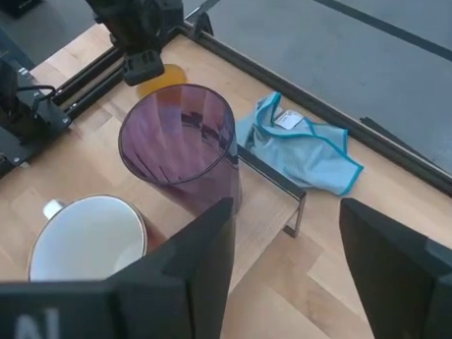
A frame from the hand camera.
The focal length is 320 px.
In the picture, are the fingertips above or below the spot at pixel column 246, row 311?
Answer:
above
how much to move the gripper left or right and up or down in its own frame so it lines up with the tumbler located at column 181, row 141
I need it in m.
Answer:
left: 0.094 metres / down: 0.037 metres
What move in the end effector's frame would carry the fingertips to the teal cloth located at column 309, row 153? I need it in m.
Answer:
right: 0.065 metres / down: 0.120 metres / forward: 0.418 metres
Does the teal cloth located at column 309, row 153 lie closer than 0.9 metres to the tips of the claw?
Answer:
yes
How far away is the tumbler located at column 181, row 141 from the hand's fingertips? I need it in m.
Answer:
about 0.233 metres
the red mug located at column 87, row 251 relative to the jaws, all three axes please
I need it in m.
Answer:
left: 0.148 metres / down: 0.096 metres / forward: 0.112 metres
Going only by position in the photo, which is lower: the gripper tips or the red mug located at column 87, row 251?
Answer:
the red mug located at column 87, row 251
